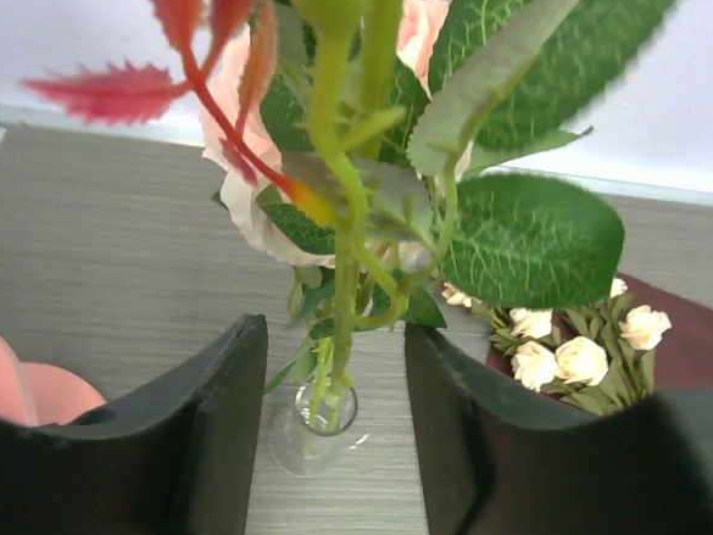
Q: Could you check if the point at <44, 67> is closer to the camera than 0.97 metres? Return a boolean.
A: true
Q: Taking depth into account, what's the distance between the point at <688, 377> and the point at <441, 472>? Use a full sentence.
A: The Euclidean distance from the point at <688, 377> to the point at <441, 472> measures 0.578 metres.
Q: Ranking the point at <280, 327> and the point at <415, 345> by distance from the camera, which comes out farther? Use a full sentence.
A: Of the two, the point at <280, 327> and the point at <415, 345>, the farther is the point at <280, 327>.
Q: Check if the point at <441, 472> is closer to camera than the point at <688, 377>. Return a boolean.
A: true
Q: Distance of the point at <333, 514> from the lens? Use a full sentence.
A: The scene depth at the point at <333, 514> is 0.428 metres.
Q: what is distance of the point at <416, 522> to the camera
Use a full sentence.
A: Looking through the camera, the point at <416, 522> is about 0.436 metres away.
